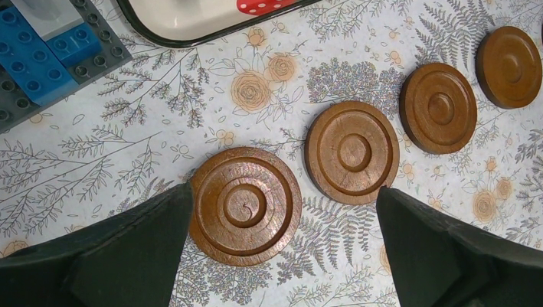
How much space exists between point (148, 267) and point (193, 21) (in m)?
0.261

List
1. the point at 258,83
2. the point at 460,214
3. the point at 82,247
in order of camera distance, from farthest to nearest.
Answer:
1. the point at 460,214
2. the point at 258,83
3. the point at 82,247

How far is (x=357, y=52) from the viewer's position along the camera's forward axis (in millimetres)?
361

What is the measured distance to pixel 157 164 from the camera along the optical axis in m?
0.296

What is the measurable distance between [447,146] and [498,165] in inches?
3.89

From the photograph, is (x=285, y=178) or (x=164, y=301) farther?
(x=285, y=178)

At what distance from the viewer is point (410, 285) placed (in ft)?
0.361

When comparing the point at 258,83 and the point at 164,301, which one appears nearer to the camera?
the point at 164,301

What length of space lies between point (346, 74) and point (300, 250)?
0.193m

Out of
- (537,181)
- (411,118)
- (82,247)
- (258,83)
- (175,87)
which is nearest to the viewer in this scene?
(82,247)

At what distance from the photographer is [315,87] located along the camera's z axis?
34.4cm

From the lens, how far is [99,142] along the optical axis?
285 mm

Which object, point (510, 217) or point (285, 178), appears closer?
point (285, 178)

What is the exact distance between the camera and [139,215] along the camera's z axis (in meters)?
0.103

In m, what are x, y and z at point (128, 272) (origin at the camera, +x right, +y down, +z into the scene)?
(-0.038, 0.032, 0.090)

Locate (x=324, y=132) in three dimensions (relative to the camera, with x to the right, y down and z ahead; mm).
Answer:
(54, -22, 333)

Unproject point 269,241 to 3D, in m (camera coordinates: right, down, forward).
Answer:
(-0.002, 0.083, 0.312)

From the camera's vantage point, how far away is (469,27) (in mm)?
412

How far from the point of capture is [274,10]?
31.9 centimetres

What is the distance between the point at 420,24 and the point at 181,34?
0.281m

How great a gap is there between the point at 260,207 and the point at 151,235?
0.698 feet

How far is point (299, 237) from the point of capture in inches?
12.98
